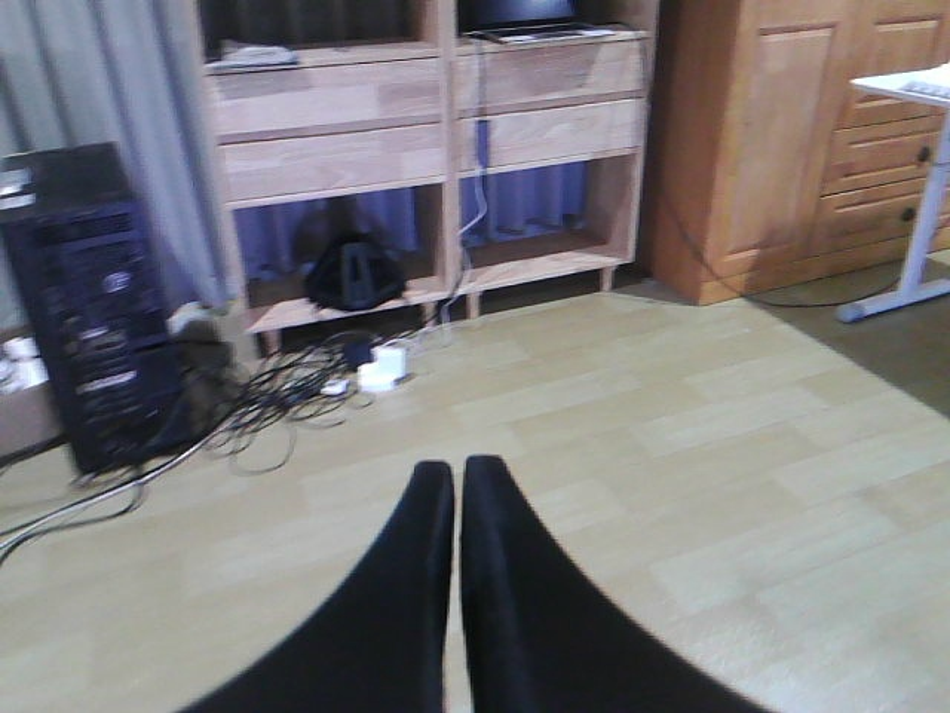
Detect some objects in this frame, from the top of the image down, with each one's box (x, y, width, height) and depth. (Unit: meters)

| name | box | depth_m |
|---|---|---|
| wooden cabinet | [641, 0, 309, 303] | 1.954 |
| wooden shelf unit | [203, 0, 456, 346] | 1.780 |
| blue curtain | [0, 0, 232, 328] | 1.928 |
| wooden cabinet | [453, 27, 199, 286] | 1.927 |
| black computer tower | [0, 144, 191, 330] | 1.365 |
| blue curtain | [460, 163, 126, 84] | 2.464 |
| blue curtain | [235, 189, 191, 90] | 2.198 |
| white power adapter | [358, 346, 49, 46] | 1.864 |
| white power adapter | [321, 379, 28, 18] | 1.841 |
| black cable | [0, 435, 209, 128] | 1.437 |

